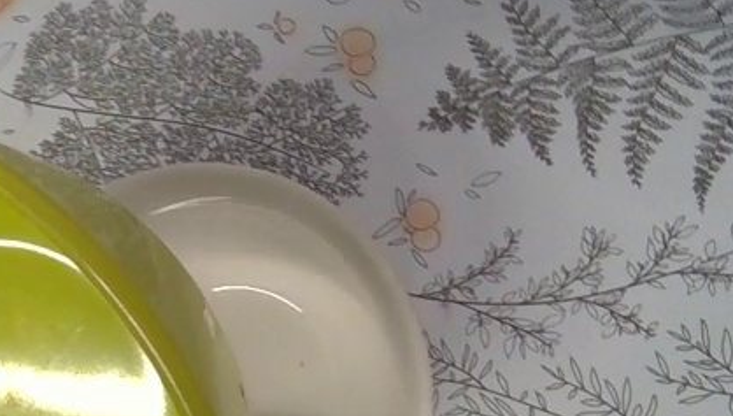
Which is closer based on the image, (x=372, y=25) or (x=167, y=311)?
(x=167, y=311)

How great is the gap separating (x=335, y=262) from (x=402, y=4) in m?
0.09

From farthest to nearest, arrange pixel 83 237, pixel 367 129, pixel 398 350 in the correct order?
pixel 367 129, pixel 398 350, pixel 83 237

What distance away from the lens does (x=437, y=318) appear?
0.24 meters

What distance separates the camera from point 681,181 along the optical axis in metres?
0.24

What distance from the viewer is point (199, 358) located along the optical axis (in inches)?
3.20

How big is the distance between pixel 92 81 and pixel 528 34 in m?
0.14

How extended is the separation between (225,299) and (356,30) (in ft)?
0.32

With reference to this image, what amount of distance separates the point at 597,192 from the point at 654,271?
0.03 m

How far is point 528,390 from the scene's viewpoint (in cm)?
23.3

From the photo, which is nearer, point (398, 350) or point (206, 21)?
point (398, 350)

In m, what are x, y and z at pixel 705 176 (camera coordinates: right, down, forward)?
(0.095, -0.008, 0.240)

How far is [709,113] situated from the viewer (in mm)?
242

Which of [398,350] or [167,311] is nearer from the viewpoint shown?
[167,311]

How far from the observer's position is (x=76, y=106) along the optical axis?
25.5cm

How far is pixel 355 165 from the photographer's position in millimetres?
246

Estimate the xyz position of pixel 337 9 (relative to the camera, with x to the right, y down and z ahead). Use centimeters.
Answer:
(-1.1, -6.5, 25.4)

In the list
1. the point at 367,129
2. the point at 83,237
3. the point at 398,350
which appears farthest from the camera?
the point at 367,129

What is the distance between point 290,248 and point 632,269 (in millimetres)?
100

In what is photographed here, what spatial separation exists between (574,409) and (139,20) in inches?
7.43

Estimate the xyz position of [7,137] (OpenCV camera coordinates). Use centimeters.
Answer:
(-12.9, -2.6, 25.5)

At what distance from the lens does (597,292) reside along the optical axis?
0.24 meters

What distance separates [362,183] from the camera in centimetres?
24.5
